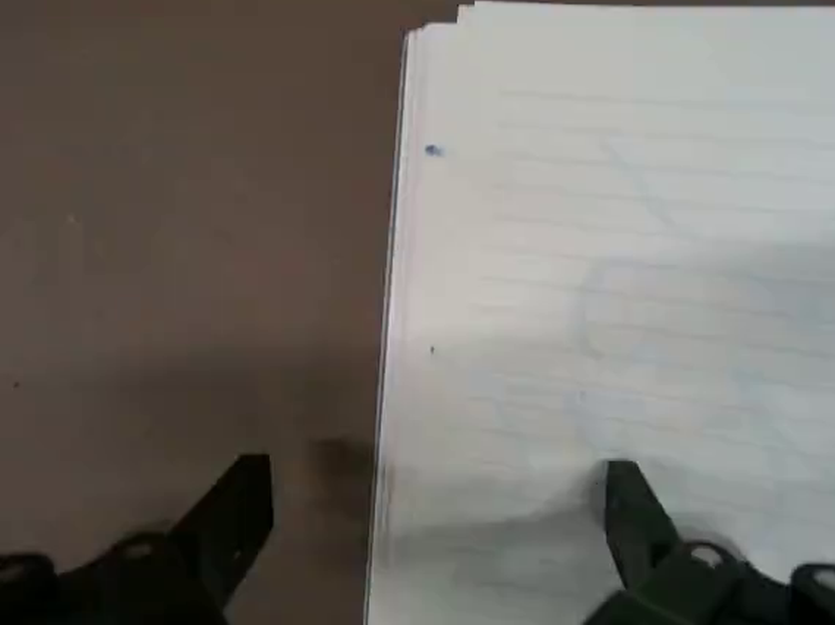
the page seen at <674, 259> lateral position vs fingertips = right 2 inches
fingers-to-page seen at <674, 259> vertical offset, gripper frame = up 2 inches
